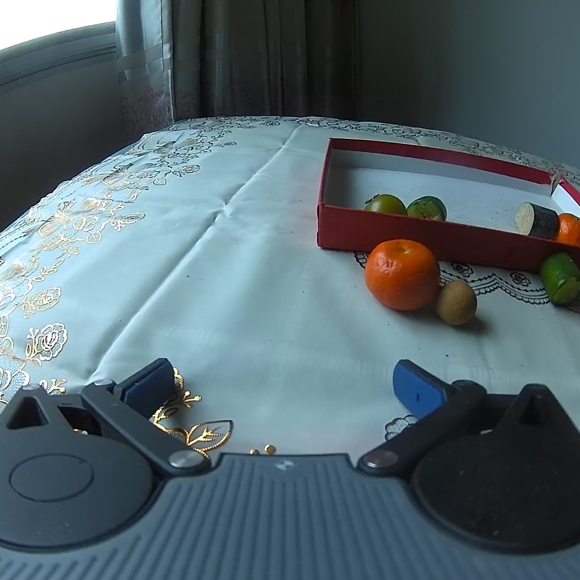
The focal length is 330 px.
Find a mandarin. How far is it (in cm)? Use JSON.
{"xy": [401, 268], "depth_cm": 17.5}
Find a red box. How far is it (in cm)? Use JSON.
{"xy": [483, 188], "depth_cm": 33.1}
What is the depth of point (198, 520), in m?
0.044
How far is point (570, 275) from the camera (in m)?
0.168
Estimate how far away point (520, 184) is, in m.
0.332
